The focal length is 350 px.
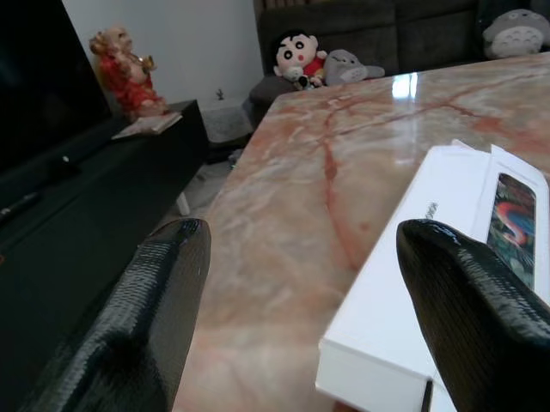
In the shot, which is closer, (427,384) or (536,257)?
(427,384)

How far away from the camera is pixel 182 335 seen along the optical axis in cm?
7.6

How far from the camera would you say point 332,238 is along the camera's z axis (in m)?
0.327

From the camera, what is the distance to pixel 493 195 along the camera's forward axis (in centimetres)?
28.6

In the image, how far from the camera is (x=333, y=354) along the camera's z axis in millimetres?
187

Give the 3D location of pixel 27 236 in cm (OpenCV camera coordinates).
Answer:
(-60.4, 7.7, 83.2)

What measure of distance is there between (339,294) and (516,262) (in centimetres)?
12.3

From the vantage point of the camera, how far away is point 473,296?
2.57 inches

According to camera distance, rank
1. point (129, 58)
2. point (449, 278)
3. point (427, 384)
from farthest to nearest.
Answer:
1. point (129, 58)
2. point (427, 384)
3. point (449, 278)

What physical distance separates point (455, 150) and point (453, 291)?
0.327 m

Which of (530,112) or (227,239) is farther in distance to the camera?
(530,112)

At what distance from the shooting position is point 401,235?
101 mm

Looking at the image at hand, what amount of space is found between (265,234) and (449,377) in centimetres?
28.4

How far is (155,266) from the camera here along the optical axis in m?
0.068

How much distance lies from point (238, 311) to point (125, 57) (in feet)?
5.298

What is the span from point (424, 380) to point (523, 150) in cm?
35.8

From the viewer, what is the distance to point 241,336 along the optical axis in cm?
24.9

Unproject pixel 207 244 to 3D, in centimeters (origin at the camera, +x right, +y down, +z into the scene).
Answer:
(-2.1, 1.2, 10.6)

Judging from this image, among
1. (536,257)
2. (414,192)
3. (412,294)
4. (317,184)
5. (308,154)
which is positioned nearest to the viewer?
(412,294)

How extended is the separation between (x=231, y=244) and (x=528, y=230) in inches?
10.05

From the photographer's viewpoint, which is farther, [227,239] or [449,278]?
[227,239]

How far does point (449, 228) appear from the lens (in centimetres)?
8.5

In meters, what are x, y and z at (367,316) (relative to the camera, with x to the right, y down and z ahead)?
(0.051, 0.064, 0.199)
